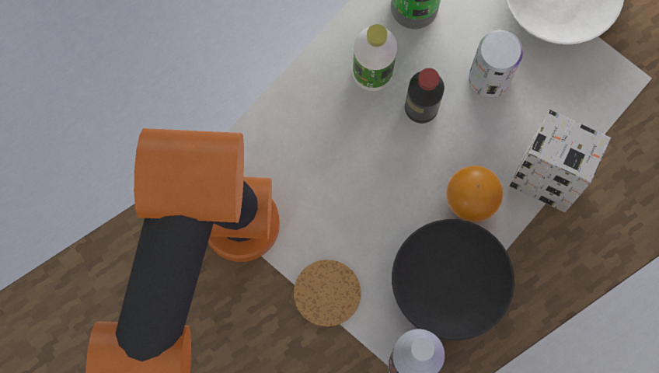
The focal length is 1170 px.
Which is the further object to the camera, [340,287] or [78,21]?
[78,21]

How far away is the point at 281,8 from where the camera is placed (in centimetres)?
285.0

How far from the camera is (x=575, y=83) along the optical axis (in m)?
1.823

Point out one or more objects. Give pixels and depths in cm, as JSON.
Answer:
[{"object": "can", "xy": [495, 63], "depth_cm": 170.1}]

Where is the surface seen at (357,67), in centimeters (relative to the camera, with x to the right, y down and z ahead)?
(4.3, -17.8, 175.6)

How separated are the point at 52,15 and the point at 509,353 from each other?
1606 millimetres

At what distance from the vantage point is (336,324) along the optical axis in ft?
5.648

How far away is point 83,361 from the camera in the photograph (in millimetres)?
1712

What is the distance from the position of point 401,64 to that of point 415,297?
0.370m

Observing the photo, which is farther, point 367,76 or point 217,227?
point 367,76

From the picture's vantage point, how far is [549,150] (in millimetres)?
1610

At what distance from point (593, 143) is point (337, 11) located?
4.380ft

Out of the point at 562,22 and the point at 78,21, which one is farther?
the point at 78,21

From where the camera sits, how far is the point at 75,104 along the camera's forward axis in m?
2.785

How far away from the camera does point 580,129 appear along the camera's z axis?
5.307ft

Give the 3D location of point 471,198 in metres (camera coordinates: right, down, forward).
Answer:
(0.206, 0.018, 1.699)

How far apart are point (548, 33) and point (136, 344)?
940 millimetres

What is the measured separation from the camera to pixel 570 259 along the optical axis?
175.4 cm
